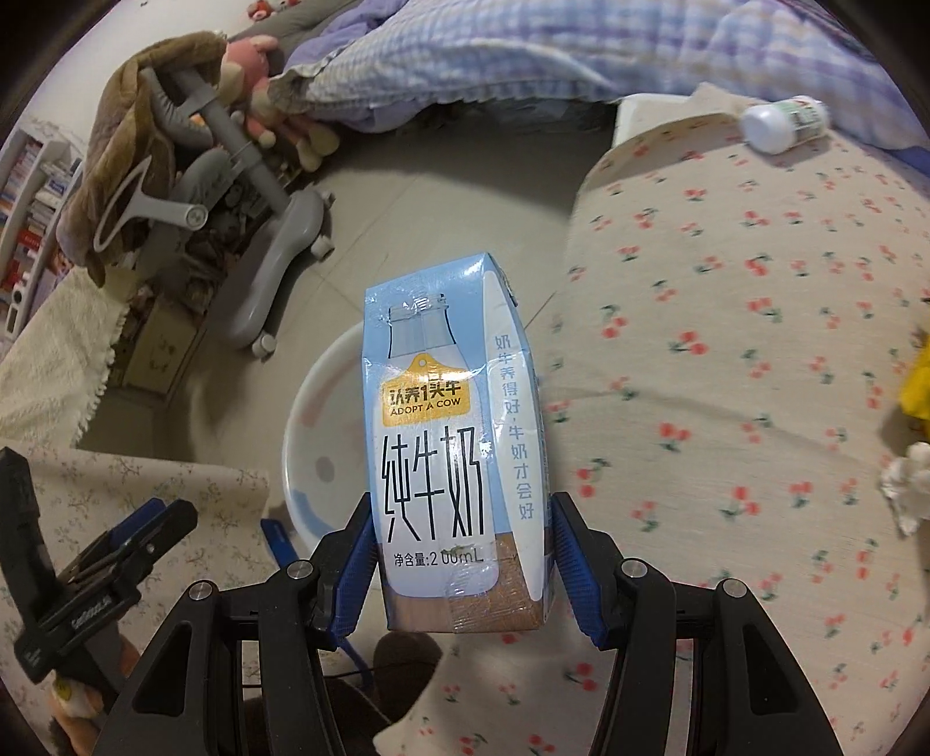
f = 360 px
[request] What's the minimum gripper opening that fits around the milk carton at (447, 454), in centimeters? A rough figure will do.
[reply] I'd estimate 5 cm.
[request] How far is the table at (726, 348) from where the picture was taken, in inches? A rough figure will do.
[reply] Its depth is about 5 in.
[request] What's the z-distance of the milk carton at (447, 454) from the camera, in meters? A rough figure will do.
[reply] 0.10 m.
